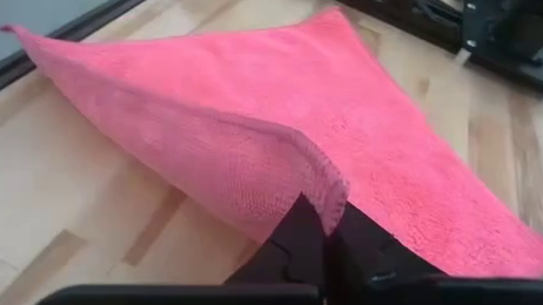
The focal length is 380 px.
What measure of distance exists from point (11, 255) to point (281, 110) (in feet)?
0.596

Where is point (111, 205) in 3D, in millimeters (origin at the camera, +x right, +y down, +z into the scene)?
(-89, 30, 214)

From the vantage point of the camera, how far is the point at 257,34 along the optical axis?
0.337 m

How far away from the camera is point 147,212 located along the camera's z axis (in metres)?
0.217

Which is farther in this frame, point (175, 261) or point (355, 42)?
point (355, 42)

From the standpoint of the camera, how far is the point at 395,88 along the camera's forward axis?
1.129ft

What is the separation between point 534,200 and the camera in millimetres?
306

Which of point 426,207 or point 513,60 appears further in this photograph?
point 513,60

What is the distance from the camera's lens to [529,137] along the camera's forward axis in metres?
0.364

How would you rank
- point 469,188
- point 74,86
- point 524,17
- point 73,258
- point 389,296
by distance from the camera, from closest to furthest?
point 389,296, point 73,258, point 74,86, point 469,188, point 524,17

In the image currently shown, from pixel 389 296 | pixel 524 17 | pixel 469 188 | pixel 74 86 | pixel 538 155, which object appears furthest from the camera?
pixel 524 17

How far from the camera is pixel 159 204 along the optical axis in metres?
0.222

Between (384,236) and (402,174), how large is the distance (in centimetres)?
20.8

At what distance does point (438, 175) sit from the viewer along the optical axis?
0.279m

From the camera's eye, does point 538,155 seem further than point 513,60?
No

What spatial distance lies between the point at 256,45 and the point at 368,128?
4.66 inches

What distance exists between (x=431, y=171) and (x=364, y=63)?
12.7 centimetres

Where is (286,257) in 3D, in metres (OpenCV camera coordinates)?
(0.003, 0.018, 0.067)

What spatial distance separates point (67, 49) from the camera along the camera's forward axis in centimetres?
26.1

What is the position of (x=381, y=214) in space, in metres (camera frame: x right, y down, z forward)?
(0.071, 0.040, 0.246)

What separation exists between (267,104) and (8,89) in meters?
0.171

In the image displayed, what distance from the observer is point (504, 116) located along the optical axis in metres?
0.375

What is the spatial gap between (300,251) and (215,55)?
0.831ft
